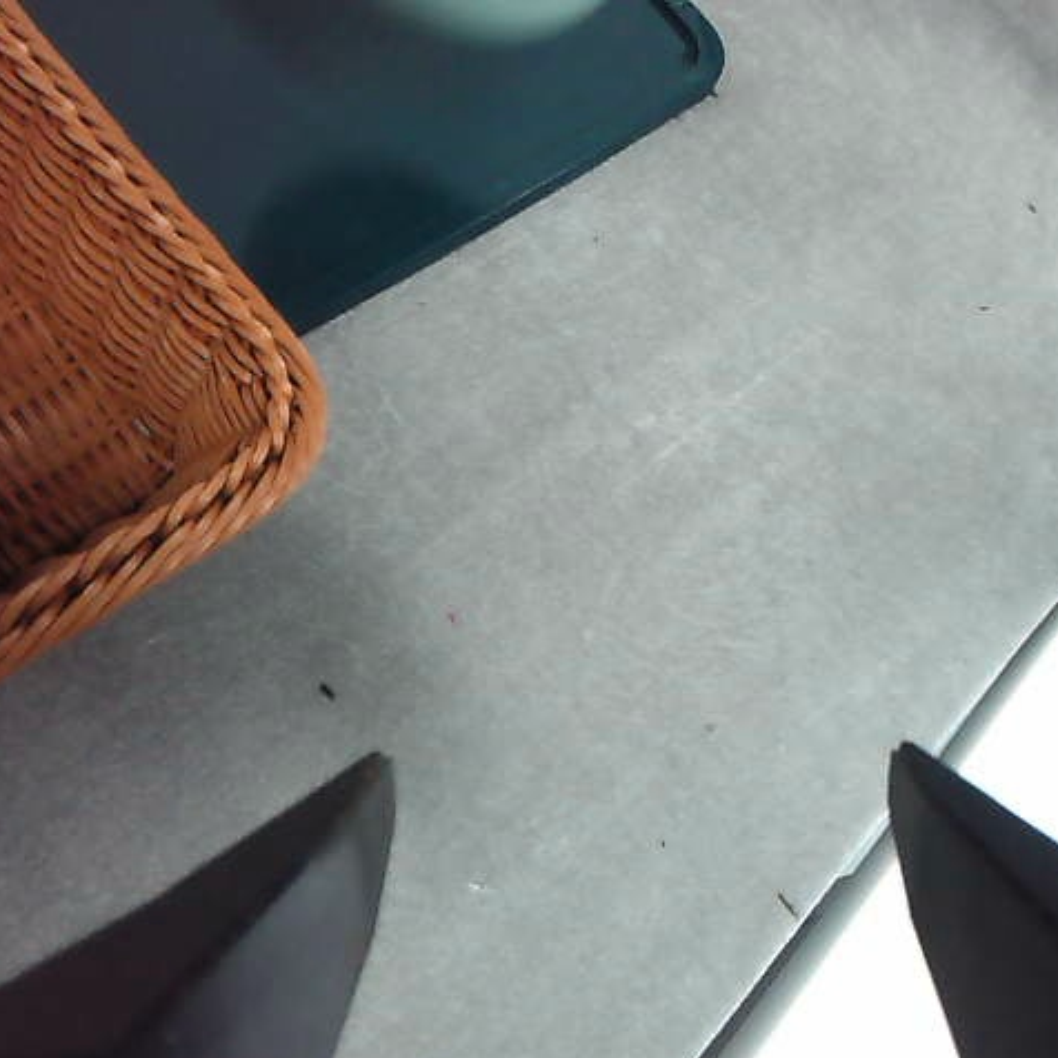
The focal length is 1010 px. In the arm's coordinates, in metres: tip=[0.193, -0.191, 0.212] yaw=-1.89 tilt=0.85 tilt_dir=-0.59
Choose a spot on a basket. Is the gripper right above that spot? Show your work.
Basket: pixel (132, 398)
Going straight down, the gripper lands at: (453, 917)
Error right in the picture ≈ -0.107 m
Error up in the picture ≈ 0.136 m
Picture right, in the arm's axes = (cos(yaw), sin(yaw)) = (cos(-1.89), sin(-1.89)) = (-0.314, -0.949)
Picture up, in the arm's axes = (-sin(yaw), cos(yaw)) = (0.949, -0.314)
Move = error right · picture right + error up · picture up = -0.107 · (-0.314, -0.949) + 0.136 · (0.949, -0.314) = (0.163, 0.059) m
Goal = tip + move = (0.193, -0.191) + (0.163, 0.059) = (0.356, -0.132) m
Distance to move = √(0.163² + 0.059²) = 0.173 m
Lined up (within 0.02 m)? 0.173 ≥ 0.02, so no
